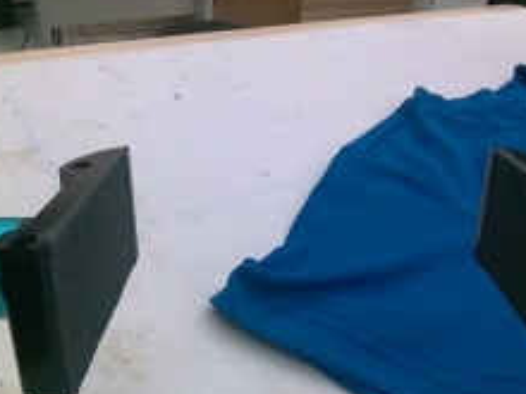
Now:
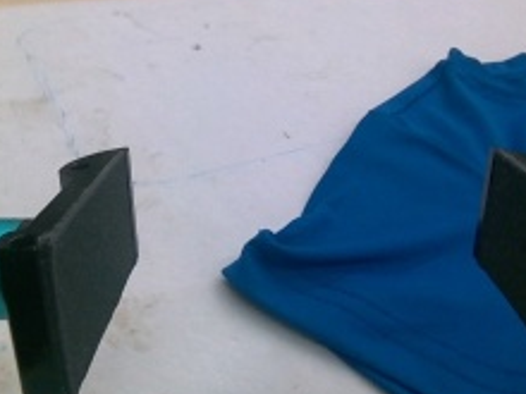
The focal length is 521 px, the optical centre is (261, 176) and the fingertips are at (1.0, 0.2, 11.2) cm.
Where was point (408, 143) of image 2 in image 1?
[381, 174]
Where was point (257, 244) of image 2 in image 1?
[242, 272]
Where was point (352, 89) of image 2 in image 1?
[326, 128]
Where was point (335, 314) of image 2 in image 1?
[320, 333]
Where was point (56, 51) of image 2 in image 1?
[42, 105]
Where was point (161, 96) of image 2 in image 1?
[145, 142]
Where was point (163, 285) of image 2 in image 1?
[154, 316]
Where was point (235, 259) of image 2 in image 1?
[222, 288]
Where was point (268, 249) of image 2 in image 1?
[254, 276]
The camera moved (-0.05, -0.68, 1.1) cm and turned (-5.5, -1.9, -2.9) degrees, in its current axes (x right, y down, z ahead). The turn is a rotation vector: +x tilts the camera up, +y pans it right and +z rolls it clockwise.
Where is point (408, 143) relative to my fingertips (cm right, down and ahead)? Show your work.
In image 1: (381, 174)
Lens distortion: small
Without the rotation = (381, 174) rotated by (5.5, 1.9, 2.9) degrees = (401, 130)
Shift in y = 130 - 143 = -13 px
Pixels from centre = 130 - 176 = -46 px
Depth = (focal length * move down - pixels from centre * move ahead) / shift = (521 * (-0.68) - (-46) * 1.1) / (-13) = (-354.28 - (-50.6)) / (-13) = -303.68 / (-13) = 23.4 cm
Right of the camera = (x - centre x) * depth / focal length = (408 - 261) * 23.4 / 521 = 6.6 cm
Down from the camera = (y - centre y) * depth / focal length = (143 - 176) * 23.4 / 521 = -1.5 cm
From the fingertips = (right, down, depth) - fingertips = (6.6, -1.5, 23.4) - (1.0, 0.2, 11.2) = (5.6, -1.7, 12.2) cm
Would closing now pinch that exact spot? no
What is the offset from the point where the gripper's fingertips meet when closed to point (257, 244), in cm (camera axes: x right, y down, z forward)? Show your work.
In image 1: (242, 272)
Lens distortion: small
Without the rotation = (242, 272) rotated by (5.5, 1.9, 2.9) degrees = (256, 220)
Shift in y = 220 - 244 = -24 px
Pixels from centre = 220 - 176 = 44 px
Depth = (focal length * move down - pixels from centre * move ahead) / shift = (521 * (-0.68) - 44 * 1.1) / (-24) = (-354.28 - 48.4) / (-24) = -402.68 / (-24) = 16.8 cm
Right of the camera = (x - centre x) * depth / focal length = (257 - 261) * 16.8 / 521 = -0.1 cm
Down from the camera = (y - centre y) * depth / focal length = (244 - 176) * 16.8 / 521 = 2.2 cm
From the fingertips = (right, down, depth) - fingertips = (-0.1, 2.2, 16.8) - (1.0, 0.2, 11.2) = (-1.1, 2.0, 5.6) cm
Would closing now pinch that exact spot? no
